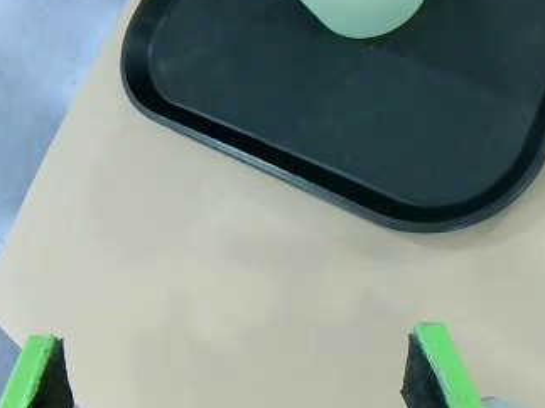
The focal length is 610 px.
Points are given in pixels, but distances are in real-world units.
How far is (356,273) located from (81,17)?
1724 millimetres

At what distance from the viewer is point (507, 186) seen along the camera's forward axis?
0.251 m

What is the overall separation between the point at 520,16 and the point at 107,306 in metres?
0.275

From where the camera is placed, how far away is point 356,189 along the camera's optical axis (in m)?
0.289

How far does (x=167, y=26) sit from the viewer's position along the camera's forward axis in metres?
0.373

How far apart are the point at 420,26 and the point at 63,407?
0.811 feet

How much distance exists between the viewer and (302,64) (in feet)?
1.055

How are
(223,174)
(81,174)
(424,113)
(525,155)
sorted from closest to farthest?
(525,155) → (424,113) → (223,174) → (81,174)

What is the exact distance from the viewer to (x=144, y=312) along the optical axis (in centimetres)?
33.3

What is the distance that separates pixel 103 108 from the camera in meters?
0.386

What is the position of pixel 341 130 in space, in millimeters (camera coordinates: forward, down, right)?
(303, -36, 35)

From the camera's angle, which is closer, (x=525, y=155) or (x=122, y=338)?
(x=525, y=155)

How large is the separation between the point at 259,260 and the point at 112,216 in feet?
0.344

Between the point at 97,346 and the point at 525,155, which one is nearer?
the point at 525,155

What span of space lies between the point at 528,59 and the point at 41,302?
0.317 m

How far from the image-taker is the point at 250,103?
0.331 metres

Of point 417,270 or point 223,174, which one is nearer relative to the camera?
point 417,270

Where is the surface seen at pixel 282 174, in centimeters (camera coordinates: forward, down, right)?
(29.6, -1.4, 0.5)

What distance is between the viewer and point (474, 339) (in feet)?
0.830

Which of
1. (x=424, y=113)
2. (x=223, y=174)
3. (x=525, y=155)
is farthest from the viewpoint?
(x=223, y=174)

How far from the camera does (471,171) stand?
0.880 ft

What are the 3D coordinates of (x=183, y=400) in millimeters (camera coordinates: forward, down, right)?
(309, 104, -46)

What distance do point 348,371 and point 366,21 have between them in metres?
0.169
